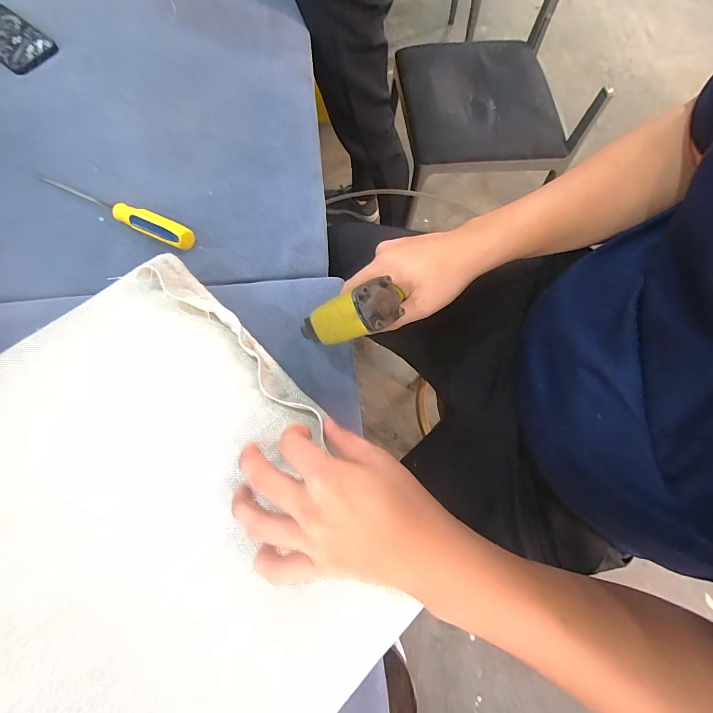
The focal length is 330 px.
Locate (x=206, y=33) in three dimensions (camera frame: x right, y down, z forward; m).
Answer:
(-0.255, -0.552, 0.570)

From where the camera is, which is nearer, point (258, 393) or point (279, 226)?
point (258, 393)

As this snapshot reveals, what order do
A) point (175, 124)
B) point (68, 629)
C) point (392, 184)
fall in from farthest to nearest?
1. point (392, 184)
2. point (175, 124)
3. point (68, 629)

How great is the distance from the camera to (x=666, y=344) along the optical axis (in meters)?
0.246

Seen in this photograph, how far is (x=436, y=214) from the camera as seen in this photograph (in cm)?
140.2

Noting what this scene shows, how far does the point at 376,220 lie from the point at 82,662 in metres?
1.416

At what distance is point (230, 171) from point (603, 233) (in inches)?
19.03

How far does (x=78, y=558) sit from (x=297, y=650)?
198mm

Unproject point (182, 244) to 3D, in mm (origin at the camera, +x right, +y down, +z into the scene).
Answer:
(-225, -145, 431)

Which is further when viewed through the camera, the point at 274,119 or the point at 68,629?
the point at 274,119

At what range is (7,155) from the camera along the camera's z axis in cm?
48.5

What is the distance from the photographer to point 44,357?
32.4cm

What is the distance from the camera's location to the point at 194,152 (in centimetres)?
49.6

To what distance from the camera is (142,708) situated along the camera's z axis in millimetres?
246

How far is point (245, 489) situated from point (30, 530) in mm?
192

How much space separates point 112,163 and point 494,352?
607 millimetres

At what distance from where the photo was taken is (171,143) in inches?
19.56

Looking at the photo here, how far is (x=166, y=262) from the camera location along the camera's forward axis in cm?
37.2

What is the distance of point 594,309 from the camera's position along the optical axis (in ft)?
1.009

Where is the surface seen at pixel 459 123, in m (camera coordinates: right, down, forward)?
(0.300, -0.680, 0.974)

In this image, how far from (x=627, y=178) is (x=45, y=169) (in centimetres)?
72.6

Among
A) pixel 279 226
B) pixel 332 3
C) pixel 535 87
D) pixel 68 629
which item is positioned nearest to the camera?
pixel 68 629

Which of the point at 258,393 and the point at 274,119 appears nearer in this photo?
the point at 258,393
